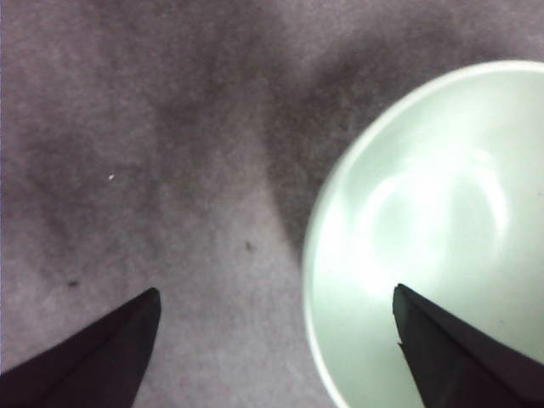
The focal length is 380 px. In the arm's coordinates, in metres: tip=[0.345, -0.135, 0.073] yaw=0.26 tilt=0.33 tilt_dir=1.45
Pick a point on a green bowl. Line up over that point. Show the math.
Green bowl: at (429, 206)
Where the gripper would land: (266, 265)
Offset right in the picture ~ 0.071 m
Offset up in the picture ~ 0.027 m
Picture right, in the arm's axes = (cos(yaw), sin(yaw)) = (cos(0.26), sin(0.26)) = (0.966, 0.257)
Picture up, in the arm's axes = (-sin(yaw), cos(yaw)) = (-0.257, 0.966)
Move = offset right * picture right + offset up * picture up = 0.071 * (0.966, 0.257) + 0.027 * (-0.257, 0.966) = (0.062, 0.044) m
Target = tip + move = (0.345, -0.135) + (0.062, 0.044) = (0.407, -0.091) m
Distance to move = sqrt(0.062**2 + 0.044**2) = 0.076 m
Lined up to begin with (within 0.02 m)? 0.076 >= 0.02, so no
